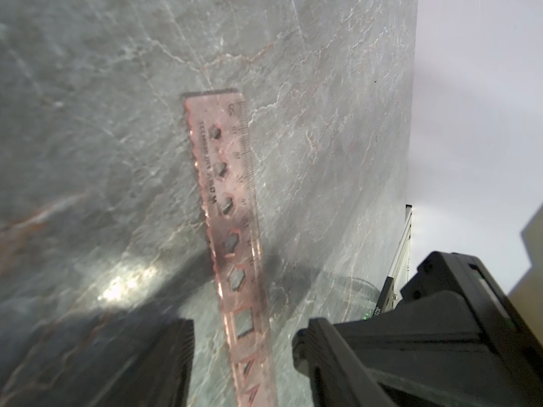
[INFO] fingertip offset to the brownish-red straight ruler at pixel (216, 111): Left 11 millimetres / up 68 millimetres / forward 38 millimetres.
